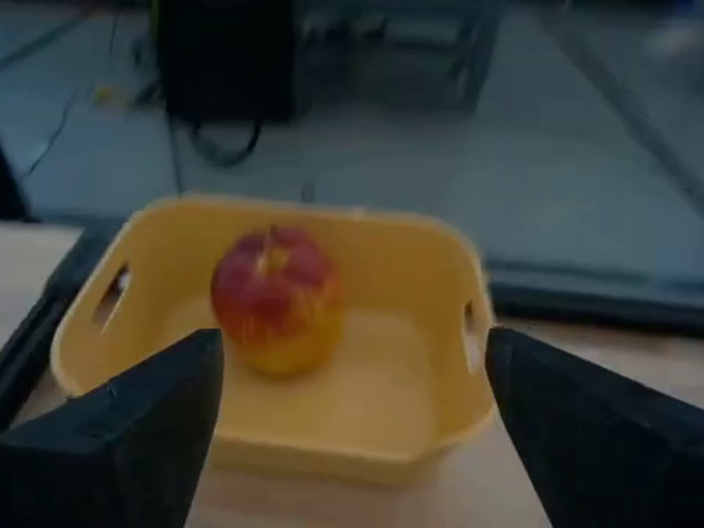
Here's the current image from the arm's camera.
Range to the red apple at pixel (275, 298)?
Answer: I'd estimate 0.8 feet.
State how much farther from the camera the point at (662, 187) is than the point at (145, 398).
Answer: Something like 7.1 feet.
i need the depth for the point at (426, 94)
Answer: 8.8 feet from the camera.
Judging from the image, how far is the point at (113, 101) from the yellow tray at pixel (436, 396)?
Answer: I'd say 8.3 feet.
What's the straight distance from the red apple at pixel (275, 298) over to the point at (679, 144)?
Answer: Close to 9.7 feet.
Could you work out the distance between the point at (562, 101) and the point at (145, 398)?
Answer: Around 10.3 feet.
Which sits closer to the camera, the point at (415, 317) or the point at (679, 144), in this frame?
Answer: It looks like the point at (415, 317) is nearer.
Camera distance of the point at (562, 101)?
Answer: Close to 9.2 feet.
